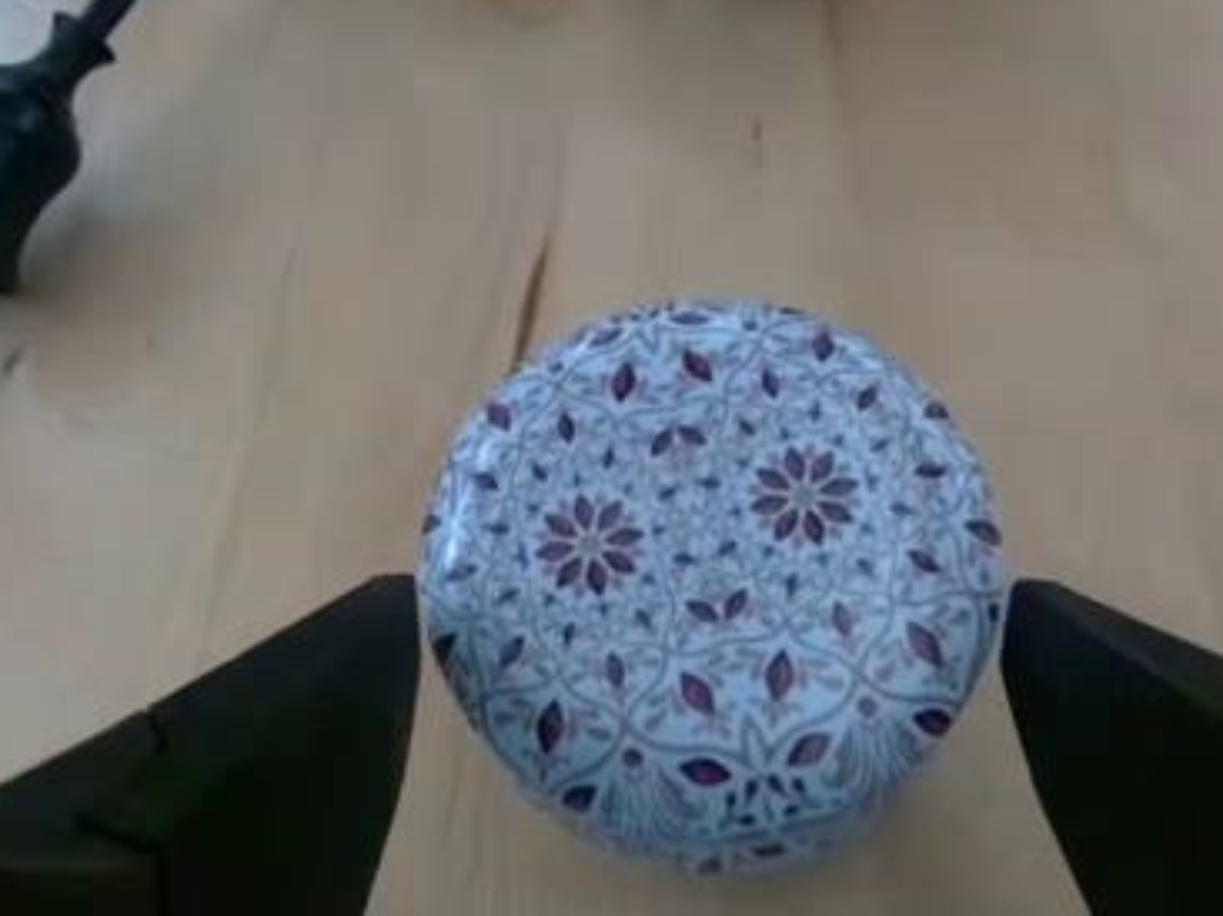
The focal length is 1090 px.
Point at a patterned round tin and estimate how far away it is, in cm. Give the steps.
Position in the image: (720, 583)
Edges: (511, 374), (910, 773)
Size in the image = √((910 − 511)² + (773 − 374)²) = 564 px
True size ≈ 5.4 cm
Depth = focal length × true size / size in the image = 1090 × 5.4 / 564 = 10.4 cm
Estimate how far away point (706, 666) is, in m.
0.096
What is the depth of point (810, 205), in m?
0.180
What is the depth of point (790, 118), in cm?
19.0
